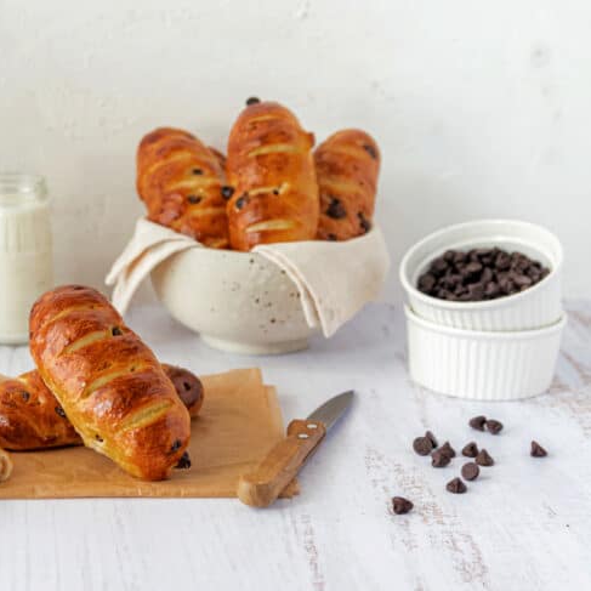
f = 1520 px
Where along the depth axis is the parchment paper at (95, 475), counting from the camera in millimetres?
roughly 959 mm
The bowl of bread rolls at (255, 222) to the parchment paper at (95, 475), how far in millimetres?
roughly 250 mm
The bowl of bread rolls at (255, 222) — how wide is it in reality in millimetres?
roughly 169 mm
